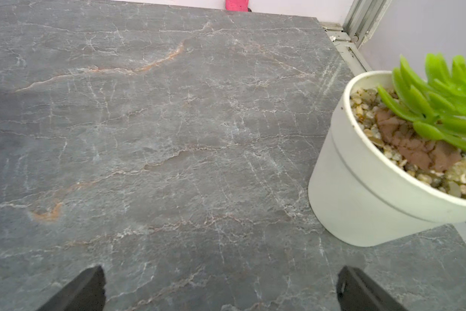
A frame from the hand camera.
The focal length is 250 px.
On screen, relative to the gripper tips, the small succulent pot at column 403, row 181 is higher.
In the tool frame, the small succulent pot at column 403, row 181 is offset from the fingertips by 3.4 inches right, 0.8 inches up and 1.5 inches forward.
